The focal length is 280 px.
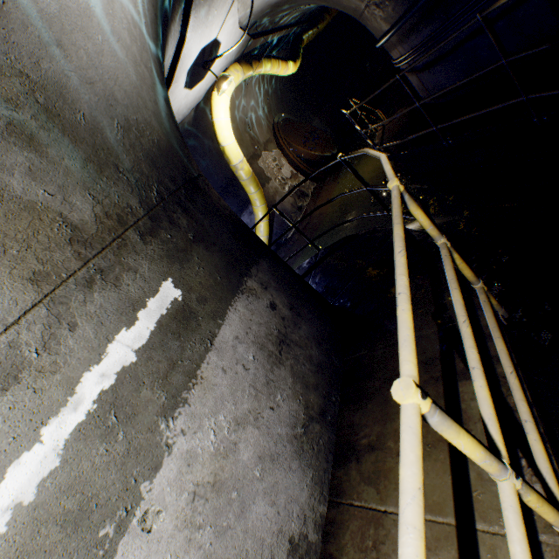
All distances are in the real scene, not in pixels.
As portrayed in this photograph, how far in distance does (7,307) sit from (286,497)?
1926 mm

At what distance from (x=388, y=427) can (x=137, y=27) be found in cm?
362

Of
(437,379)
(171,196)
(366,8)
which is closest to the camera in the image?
(437,379)

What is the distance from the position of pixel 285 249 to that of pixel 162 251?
724 cm

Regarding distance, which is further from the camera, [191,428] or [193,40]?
[193,40]

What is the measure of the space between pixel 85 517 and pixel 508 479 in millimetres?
1655

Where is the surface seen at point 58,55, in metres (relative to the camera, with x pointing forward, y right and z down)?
(1.56, -1.24, -1.25)

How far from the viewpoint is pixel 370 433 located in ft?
6.99

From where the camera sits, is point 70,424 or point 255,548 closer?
point 70,424

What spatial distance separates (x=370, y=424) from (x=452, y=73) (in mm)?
5909

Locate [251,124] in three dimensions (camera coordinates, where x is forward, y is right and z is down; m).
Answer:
(9.26, -0.91, -5.14)

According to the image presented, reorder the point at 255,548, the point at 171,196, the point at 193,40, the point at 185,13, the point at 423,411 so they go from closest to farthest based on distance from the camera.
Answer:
the point at 423,411
the point at 255,548
the point at 171,196
the point at 185,13
the point at 193,40

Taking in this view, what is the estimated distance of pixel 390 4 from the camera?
4621 mm

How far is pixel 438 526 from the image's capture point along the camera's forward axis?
1.49 metres

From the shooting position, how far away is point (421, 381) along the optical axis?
2092mm

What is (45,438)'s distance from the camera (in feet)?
4.04

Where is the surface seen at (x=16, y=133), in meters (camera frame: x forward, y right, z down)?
(1.38, -1.30, -0.72)

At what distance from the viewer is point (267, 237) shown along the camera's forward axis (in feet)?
27.6

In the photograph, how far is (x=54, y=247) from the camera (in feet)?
4.80

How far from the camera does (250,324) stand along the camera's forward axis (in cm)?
228

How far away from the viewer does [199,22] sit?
3.97 m

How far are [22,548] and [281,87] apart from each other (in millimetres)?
13615

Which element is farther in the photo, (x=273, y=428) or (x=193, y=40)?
(x=193, y=40)
